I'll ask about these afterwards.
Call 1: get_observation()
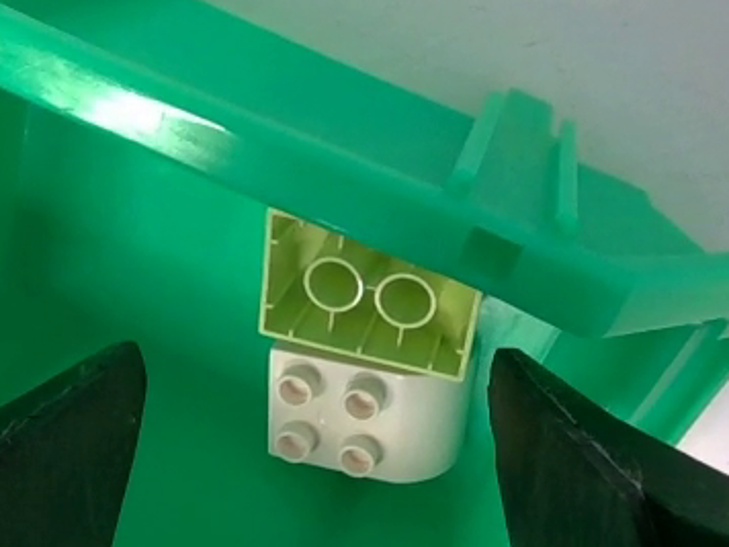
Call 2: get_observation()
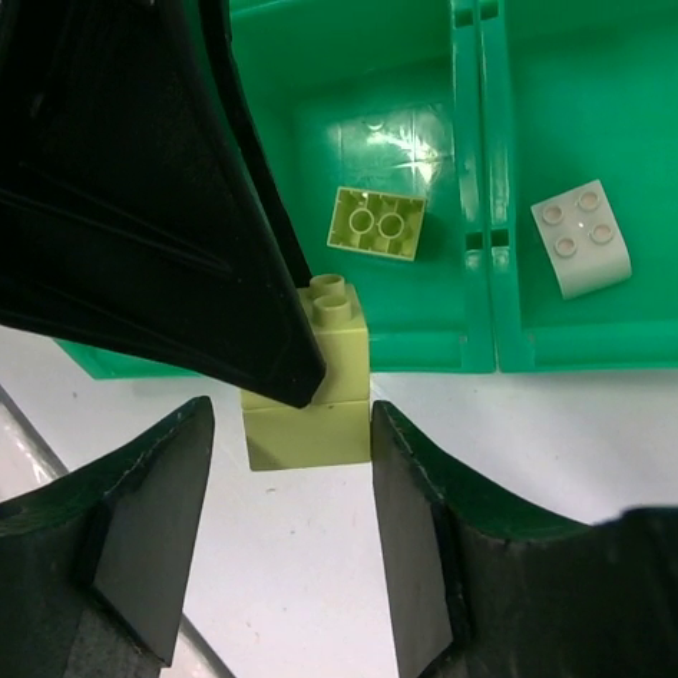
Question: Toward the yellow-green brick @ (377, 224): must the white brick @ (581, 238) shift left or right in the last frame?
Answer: left

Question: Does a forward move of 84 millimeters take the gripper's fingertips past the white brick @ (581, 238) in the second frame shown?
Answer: no

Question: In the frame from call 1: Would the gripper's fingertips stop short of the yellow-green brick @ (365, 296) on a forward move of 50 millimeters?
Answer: no

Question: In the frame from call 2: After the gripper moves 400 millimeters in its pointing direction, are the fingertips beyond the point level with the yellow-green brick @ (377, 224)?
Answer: yes

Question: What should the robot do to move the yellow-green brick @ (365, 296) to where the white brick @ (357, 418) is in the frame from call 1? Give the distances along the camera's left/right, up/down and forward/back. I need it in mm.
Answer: 2 millimeters to the left / 29 millimeters down / 11 millimeters forward

